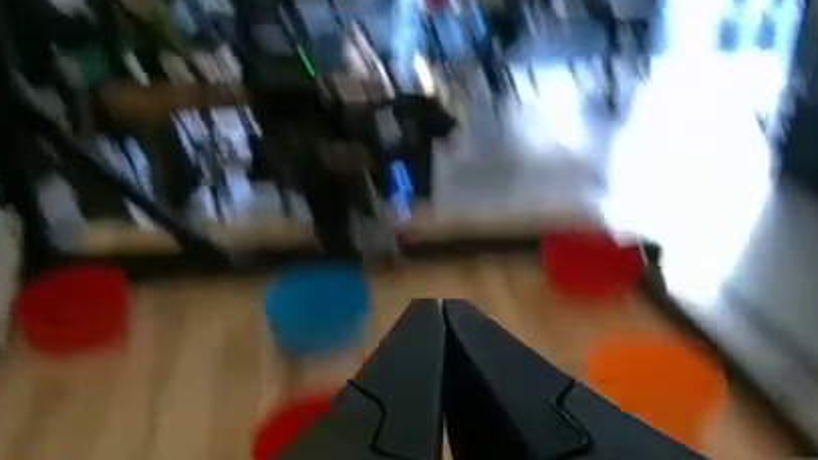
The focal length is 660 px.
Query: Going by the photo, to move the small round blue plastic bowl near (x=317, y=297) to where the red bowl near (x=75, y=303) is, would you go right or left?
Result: Left.
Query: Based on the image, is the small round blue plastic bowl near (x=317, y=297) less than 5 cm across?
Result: No.
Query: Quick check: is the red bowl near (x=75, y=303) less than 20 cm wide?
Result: Yes.
